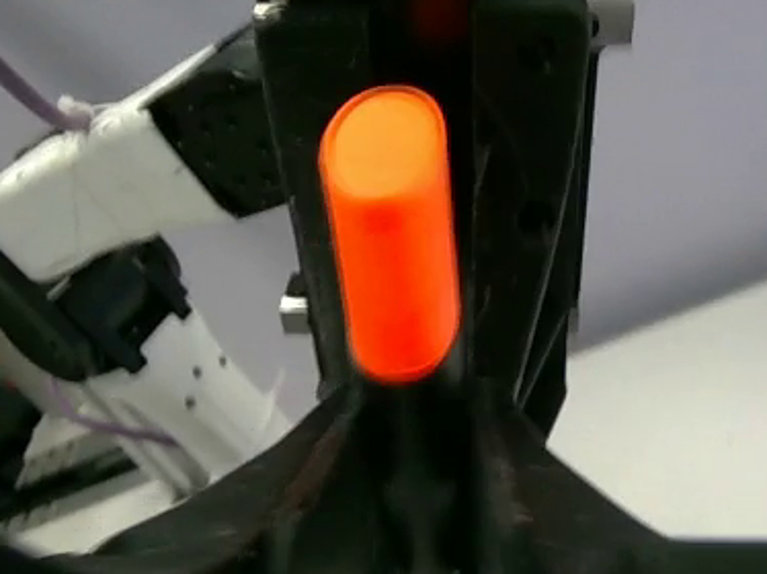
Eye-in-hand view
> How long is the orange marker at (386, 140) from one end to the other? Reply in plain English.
My estimate is 4.2 centimeters.
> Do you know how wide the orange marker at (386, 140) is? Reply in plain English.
That'd be about 1.6 centimeters.
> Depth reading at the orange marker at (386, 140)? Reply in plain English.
Roughly 10.6 centimeters from the viewpoint.
